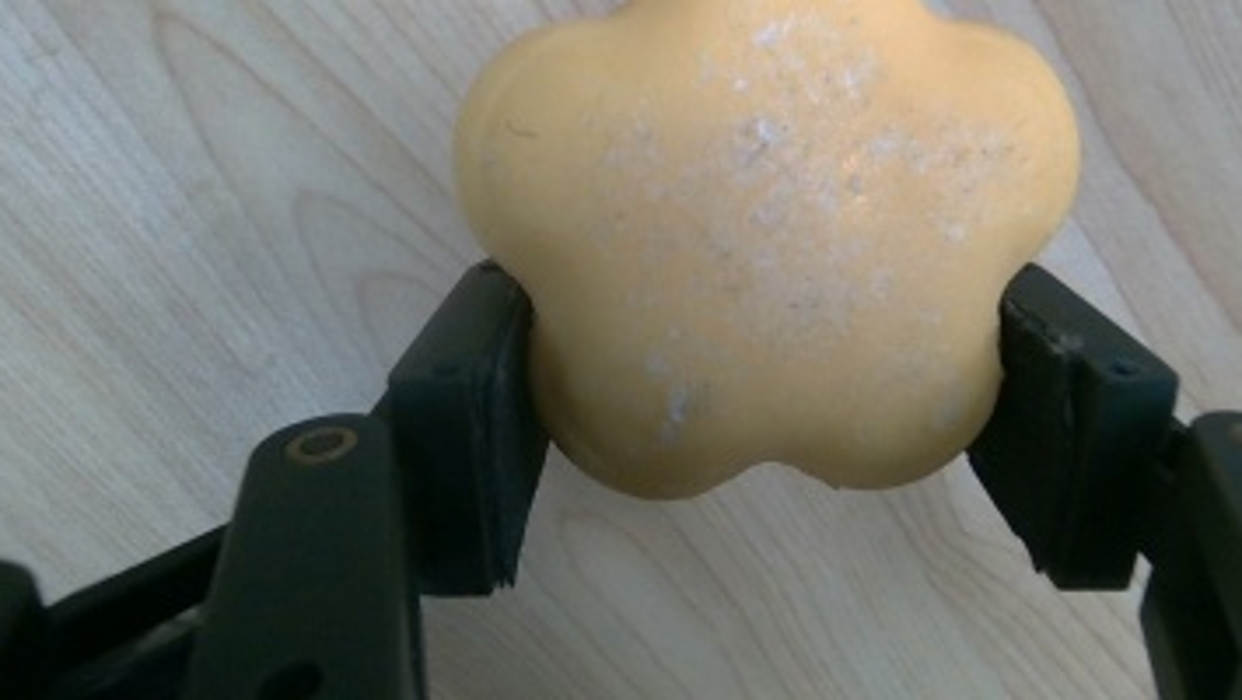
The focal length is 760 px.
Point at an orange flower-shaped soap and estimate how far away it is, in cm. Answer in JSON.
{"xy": [764, 155], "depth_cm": 6.6}
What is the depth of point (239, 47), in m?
0.11
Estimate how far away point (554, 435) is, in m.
0.08
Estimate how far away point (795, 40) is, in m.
0.06
